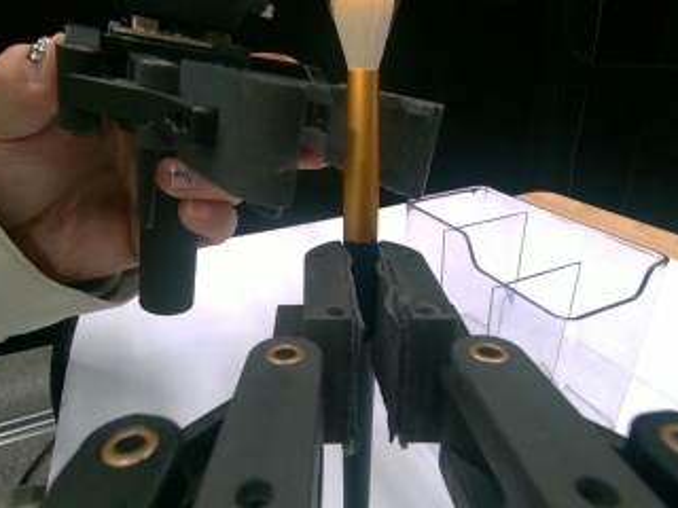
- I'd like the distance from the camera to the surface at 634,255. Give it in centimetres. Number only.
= 22.1
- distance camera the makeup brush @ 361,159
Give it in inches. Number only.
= 3.2
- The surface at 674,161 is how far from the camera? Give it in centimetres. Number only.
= 135.3
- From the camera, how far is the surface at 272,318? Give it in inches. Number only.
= 14.0
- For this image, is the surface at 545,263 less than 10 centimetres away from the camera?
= nope
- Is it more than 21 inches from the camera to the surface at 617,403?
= nope
